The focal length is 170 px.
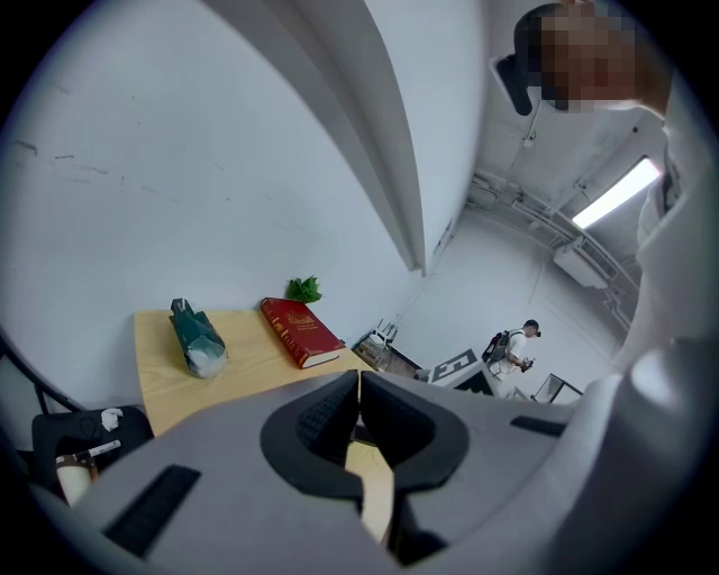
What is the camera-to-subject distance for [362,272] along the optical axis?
1083 millimetres

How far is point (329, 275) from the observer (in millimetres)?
813

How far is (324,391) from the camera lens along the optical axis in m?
0.079

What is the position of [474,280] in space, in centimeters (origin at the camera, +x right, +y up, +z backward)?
(195.9, 12.8, -256.7)

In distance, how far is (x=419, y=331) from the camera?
2.714m

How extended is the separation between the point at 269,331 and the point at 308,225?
368 mm

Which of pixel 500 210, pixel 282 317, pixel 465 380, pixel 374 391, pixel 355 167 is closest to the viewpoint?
pixel 374 391

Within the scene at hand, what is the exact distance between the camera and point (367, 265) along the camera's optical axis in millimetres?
1102

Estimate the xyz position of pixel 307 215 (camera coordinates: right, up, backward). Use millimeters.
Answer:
(-170, 237, -514)

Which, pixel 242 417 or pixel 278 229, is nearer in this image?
pixel 242 417

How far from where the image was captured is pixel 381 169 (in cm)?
66.0

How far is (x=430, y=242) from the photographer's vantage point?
62.58 inches

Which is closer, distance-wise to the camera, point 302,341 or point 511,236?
point 302,341

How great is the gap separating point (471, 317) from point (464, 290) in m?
0.464

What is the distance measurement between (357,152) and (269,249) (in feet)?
1.504

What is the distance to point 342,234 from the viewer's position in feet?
2.348

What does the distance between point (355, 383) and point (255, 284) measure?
1.694 feet

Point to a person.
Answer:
(511, 349)
